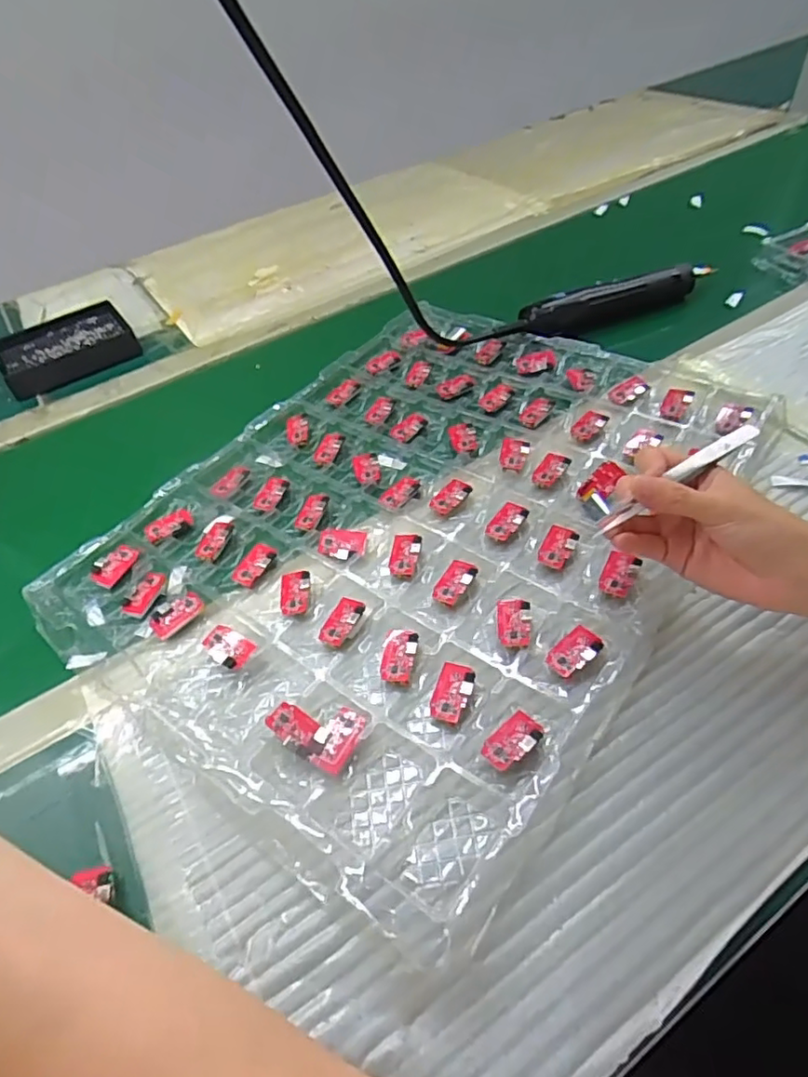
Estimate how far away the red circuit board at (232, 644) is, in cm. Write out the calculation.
Edges: (206, 634), (247, 661)
Physical size ≈ 3.2 cm
Size in the image = √((247 - 206)² + (661 - 634)²) = 49 px
Focal length ≈ 600 px
Distance from the camera = focal length × physical size / size in the image = 600 × 3.2 / 49 = 39.2 cm
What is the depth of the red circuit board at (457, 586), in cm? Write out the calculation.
Edges: (467, 562), (441, 604)
Physical size ≈ 3.4 cm
Size in the image = √((467 - 441)² + (604 - 562)²) = 49 px
Distance from the camera = focal length × physical size / size in the image = 600 × 3.4 / 49 = 41.6 cm
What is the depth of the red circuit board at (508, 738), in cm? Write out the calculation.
Edges: (534, 720), (490, 765)
Physical size ≈ 3.5 cm
Size in the image = √((534 - 490)² + (765 - 720)²) = 63 px
Distance from the camera = focal length × physical size / size in the image = 600 × 3.5 / 63 = 33.3 cm
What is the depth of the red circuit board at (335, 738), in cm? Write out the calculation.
Edges: (354, 710), (322, 771)
Physical size ≈ 4.0 cm
Size in the image = √((354 - 322)² + (771 - 710)²) = 69 px
Distance from the camera = focal length × physical size / size in the image = 600 × 4.0 / 69 = 34.8 cm
